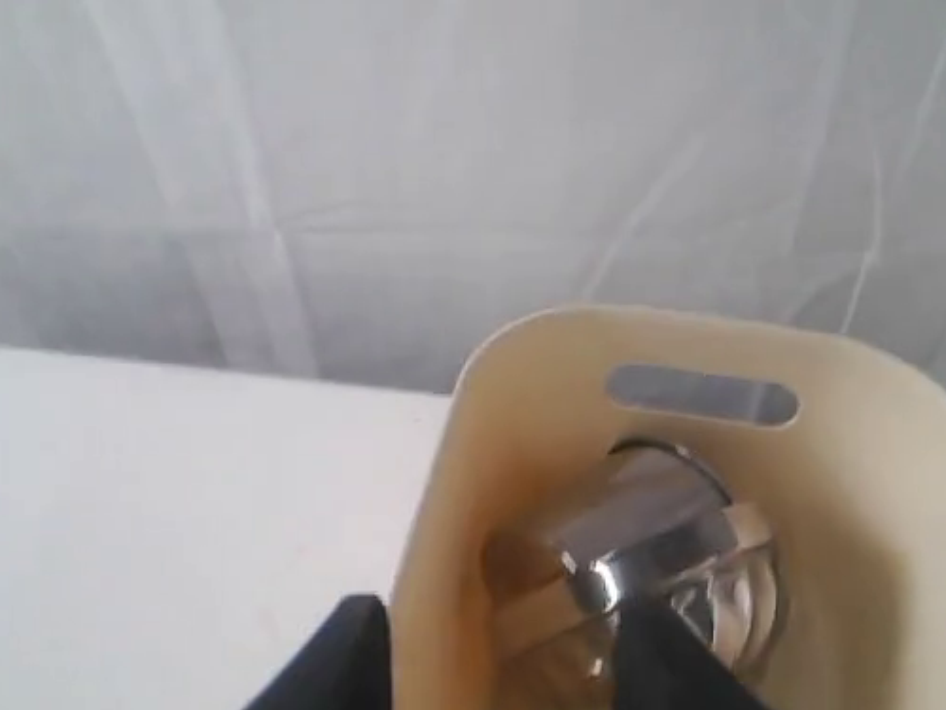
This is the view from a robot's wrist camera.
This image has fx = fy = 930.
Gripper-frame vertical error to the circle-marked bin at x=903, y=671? Move 5.3 inches down.
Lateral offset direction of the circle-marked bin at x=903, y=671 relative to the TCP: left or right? That's right.
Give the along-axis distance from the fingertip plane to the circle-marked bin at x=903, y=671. It's 7.2 inches.
